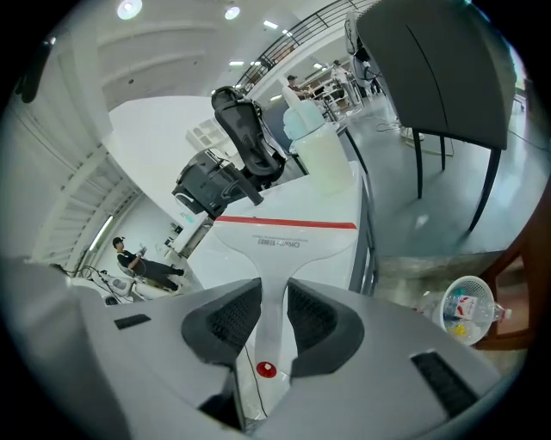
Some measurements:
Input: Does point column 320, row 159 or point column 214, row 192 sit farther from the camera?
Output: point column 214, row 192
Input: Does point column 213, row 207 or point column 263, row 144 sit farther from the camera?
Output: point column 213, row 207
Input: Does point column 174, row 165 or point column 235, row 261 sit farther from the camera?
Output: point column 174, row 165
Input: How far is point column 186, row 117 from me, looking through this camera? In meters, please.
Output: 2.18
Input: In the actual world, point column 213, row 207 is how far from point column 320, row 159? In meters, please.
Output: 1.81
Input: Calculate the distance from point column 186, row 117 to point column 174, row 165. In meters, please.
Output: 1.28
